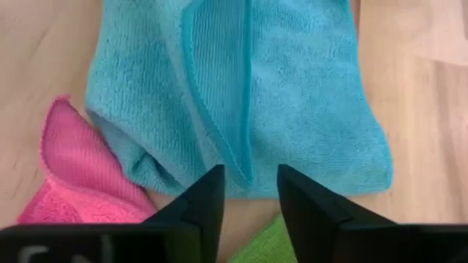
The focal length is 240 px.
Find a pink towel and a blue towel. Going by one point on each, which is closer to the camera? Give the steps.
Pink towel: at (86, 193), depth ≈ 12.3 cm
Blue towel: at (224, 85), depth ≈ 15.8 cm
Depths: 12.3 < 15.8
Closer to the camera: pink towel
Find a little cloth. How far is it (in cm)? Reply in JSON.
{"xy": [268, 249], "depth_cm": 12.9}
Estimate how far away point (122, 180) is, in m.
0.133
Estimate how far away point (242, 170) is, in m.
0.139
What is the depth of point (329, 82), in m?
0.169
